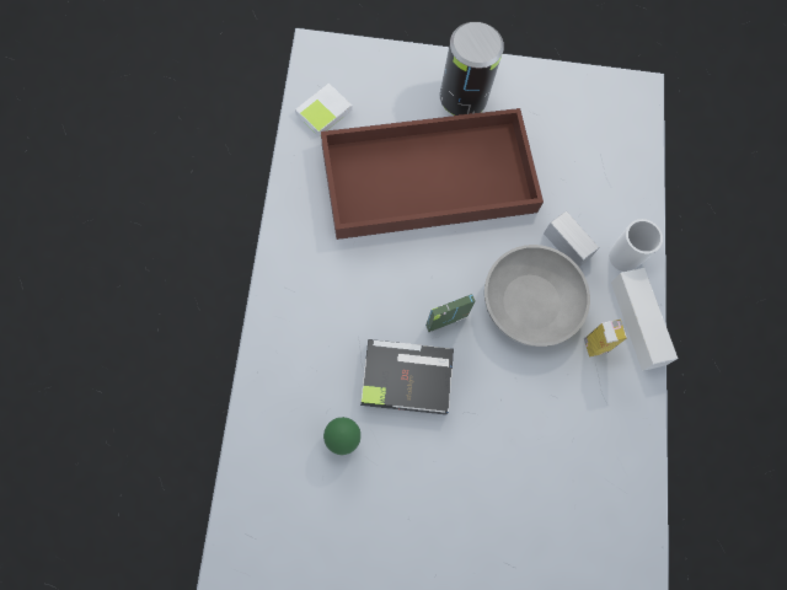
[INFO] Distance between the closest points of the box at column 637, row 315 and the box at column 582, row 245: 4 centimetres
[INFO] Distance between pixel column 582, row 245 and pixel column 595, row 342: 12 centimetres
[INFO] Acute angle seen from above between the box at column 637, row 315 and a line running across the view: 76°
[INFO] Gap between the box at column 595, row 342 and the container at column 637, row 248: 9 centimetres
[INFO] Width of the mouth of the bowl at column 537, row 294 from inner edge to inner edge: 12 centimetres
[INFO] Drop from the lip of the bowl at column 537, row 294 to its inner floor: 3 centimetres
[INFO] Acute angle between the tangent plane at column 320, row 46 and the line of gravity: 90°
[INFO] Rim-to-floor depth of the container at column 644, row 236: 7 centimetres
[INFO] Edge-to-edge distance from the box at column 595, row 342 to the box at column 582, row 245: 9 centimetres
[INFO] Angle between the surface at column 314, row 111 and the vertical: 90°
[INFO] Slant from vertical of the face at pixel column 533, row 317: 90°
